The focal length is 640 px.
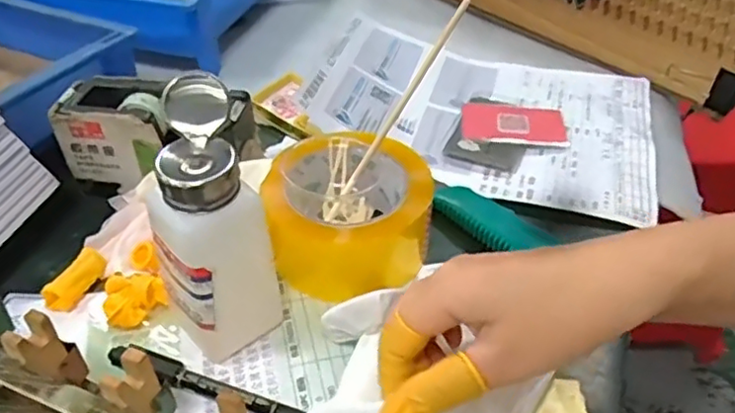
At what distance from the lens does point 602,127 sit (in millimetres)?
542

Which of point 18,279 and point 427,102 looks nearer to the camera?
point 18,279

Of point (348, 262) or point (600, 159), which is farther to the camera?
point (600, 159)

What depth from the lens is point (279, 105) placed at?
1.877ft

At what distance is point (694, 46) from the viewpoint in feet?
1.867

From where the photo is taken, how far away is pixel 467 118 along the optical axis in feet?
1.780

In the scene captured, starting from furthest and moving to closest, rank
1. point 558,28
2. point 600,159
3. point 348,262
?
point 558,28
point 600,159
point 348,262

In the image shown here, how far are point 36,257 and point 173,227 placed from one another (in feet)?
0.595

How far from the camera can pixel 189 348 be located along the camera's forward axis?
381 millimetres

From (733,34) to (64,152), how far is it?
0.578 meters

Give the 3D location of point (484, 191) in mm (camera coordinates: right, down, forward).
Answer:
(90, -12, 490)

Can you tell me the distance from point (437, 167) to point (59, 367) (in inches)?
12.01

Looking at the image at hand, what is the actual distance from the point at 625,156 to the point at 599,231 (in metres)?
0.091

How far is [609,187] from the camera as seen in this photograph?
19.04 inches

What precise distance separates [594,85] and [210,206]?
409 millimetres

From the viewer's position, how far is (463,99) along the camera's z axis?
23.00 inches

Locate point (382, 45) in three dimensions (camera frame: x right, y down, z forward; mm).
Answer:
(15, -153, 608)

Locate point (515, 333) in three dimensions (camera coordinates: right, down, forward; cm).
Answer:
(6.3, 5.4, 27.1)

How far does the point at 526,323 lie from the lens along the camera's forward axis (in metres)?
0.271

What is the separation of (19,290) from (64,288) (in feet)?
0.148

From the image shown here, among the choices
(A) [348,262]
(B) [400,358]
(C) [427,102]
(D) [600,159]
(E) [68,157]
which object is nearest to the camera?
(B) [400,358]

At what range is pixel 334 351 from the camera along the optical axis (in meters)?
0.379
